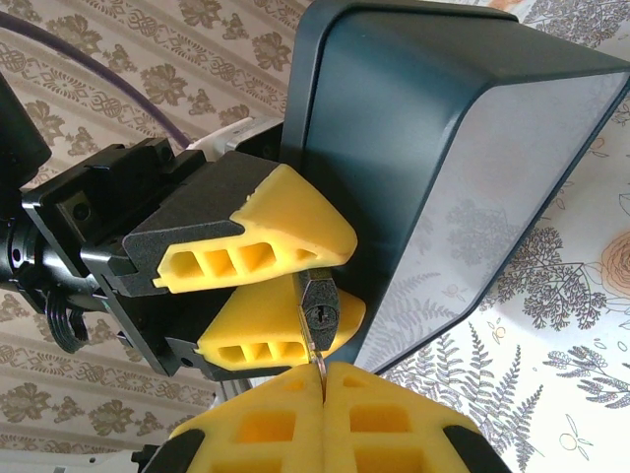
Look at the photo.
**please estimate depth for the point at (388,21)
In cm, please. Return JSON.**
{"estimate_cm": 12.3}

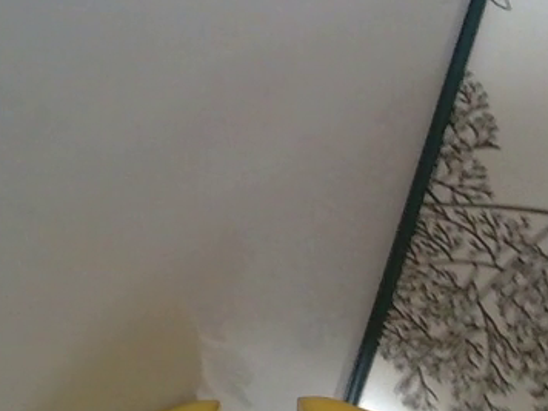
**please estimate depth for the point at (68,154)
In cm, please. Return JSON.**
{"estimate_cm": 6.7}

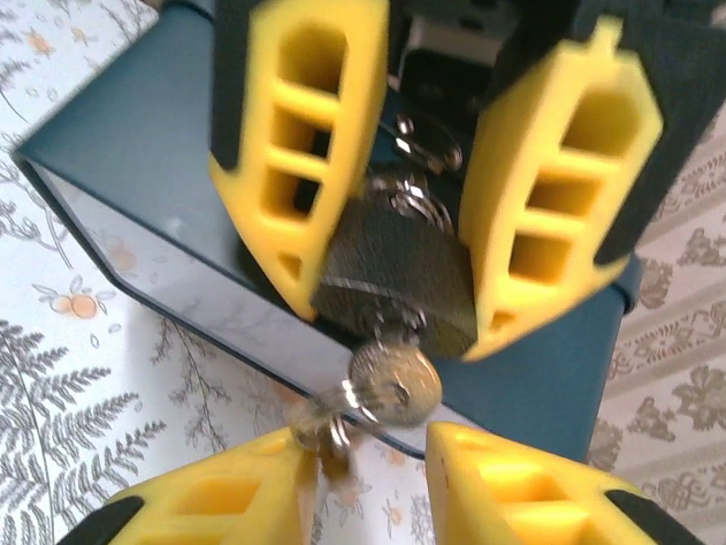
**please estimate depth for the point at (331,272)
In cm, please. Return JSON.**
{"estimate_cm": 7.9}

